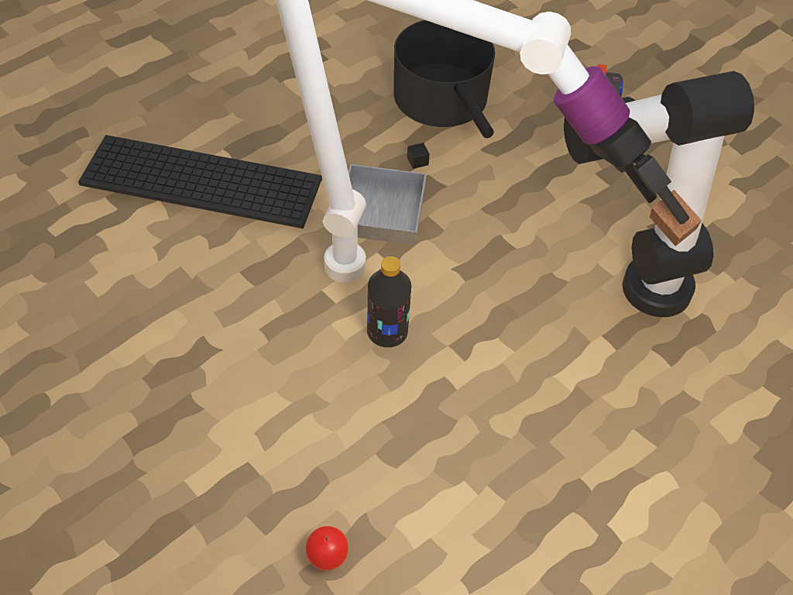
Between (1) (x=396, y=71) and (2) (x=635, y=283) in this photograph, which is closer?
(2) (x=635, y=283)

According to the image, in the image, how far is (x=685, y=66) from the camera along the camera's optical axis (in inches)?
83.93

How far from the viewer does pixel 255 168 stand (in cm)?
187.7

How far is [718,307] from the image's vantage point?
5.696 feet

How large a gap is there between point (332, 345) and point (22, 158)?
2.422 feet

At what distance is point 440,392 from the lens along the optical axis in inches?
63.36

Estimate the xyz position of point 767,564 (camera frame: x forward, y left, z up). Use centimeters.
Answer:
(145.0, -54.2, -39.0)

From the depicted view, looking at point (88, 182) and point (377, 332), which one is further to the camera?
point (88, 182)

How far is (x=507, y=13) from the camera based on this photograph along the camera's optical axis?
1.289 meters

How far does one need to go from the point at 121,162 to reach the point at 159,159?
0.231 feet

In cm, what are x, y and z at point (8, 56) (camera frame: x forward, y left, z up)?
(207.3, 81.0, 50.4)

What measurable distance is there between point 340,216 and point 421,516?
0.492 metres

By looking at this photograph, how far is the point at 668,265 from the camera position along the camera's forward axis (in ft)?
5.316

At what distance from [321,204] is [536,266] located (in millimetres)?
414

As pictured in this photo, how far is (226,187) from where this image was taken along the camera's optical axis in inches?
72.61

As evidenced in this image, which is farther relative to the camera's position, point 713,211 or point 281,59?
point 281,59

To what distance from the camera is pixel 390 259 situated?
1.544 m

